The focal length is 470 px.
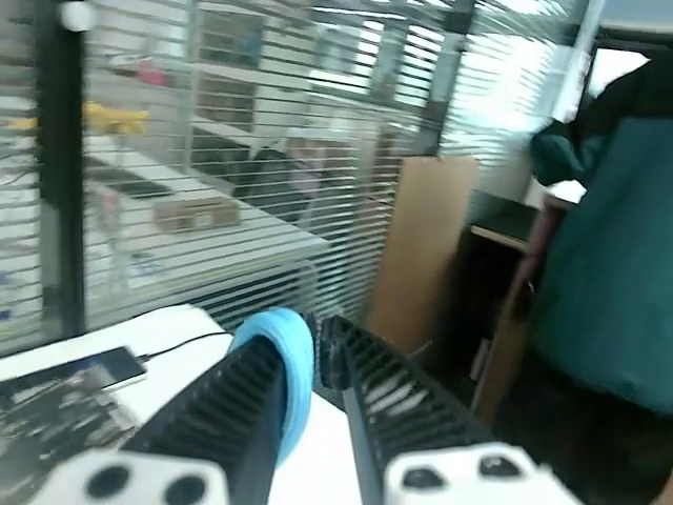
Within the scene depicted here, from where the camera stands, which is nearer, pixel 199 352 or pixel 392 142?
pixel 199 352

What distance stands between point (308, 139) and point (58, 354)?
601 millimetres

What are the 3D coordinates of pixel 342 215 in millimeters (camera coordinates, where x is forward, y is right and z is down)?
(1183, -9, -95)

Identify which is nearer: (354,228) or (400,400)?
(400,400)

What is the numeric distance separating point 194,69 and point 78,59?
0.186 metres

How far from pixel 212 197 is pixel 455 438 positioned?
2.716 ft

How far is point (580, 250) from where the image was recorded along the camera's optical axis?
100.1 centimetres

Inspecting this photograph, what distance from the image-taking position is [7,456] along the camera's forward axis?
0.484 m

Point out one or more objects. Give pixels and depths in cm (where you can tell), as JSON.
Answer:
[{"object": "dark phone", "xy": [74, 370], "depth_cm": 62.7}, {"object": "brown board", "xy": [421, 242]}]

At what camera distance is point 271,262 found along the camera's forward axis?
40.86 inches

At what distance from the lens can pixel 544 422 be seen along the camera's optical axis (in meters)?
1.155

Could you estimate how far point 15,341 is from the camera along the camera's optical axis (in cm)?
66.5

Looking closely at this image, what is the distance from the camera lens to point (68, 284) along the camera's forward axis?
0.686 meters

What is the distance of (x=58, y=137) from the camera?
0.613 metres

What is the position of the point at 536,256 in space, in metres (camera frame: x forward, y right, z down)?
(1.247, 0.501, 0.009)

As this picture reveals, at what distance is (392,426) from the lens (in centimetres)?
9.0

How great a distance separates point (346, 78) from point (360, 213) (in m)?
0.344

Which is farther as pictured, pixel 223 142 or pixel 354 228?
pixel 354 228
